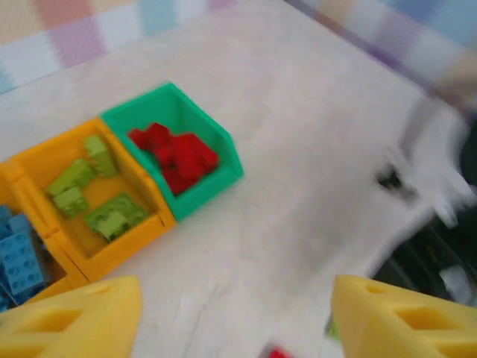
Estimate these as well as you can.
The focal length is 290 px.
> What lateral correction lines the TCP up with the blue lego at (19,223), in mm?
Best guess: 264 millimetres to the left.
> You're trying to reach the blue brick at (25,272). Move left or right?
Left, as far as I can tell.
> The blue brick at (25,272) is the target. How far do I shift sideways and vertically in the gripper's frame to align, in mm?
Move 231 millimetres to the left and 160 millimetres down.
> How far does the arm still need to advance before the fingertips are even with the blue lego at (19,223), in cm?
It's 22.8 centimetres.
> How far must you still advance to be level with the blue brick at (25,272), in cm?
Estimated 17.6 centimetres.
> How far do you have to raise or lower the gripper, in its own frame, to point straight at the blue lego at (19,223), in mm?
The up/down offset of the blue lego at (19,223) from the tool axis, in the end effector's frame, is 131 millimetres down.
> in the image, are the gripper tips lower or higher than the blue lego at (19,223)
The gripper tips are lower in the image.
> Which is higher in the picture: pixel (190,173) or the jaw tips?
In the picture, pixel (190,173) appears higher than the jaw tips.
